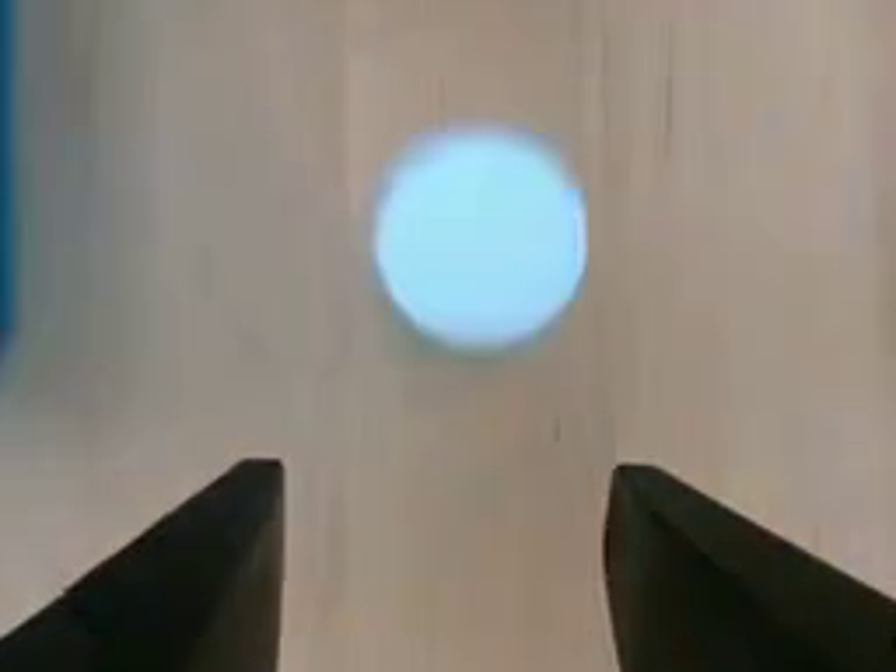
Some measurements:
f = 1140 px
1. Width across the white cap @ (x=481, y=215), please. [cm] Use a full sentence.
From the image, the width of the white cap @ (x=481, y=215) is estimated at 2.6 cm.
2. Tell me the distance between the camera and the white cap @ (x=481, y=215). [cm] Use a full sentence.
The white cap @ (x=481, y=215) is at a depth of 14.0 cm.
